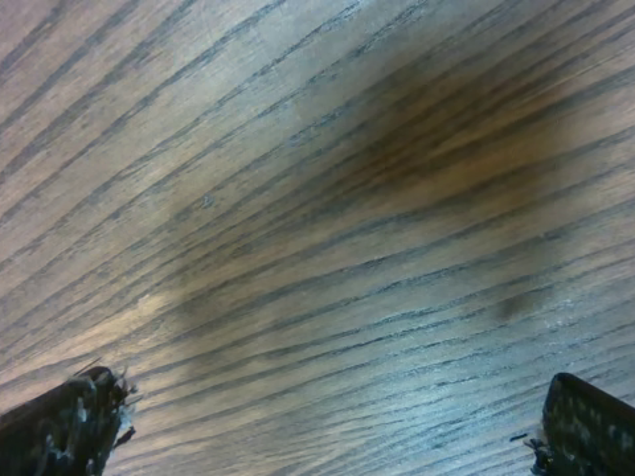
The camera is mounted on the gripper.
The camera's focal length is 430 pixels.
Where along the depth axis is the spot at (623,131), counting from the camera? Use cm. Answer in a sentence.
Relative to the camera, the spot at (623,131) sits at a depth of 9.1 cm.
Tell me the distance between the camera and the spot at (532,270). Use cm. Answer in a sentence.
From the lens, the spot at (532,270) is about 10.5 cm away.
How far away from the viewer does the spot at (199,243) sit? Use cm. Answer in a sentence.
The spot at (199,243) appears at a camera distance of 12.0 cm.
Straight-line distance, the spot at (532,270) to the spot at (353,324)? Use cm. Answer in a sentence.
From the spot at (532,270) to the spot at (353,324) it is 4.9 cm.
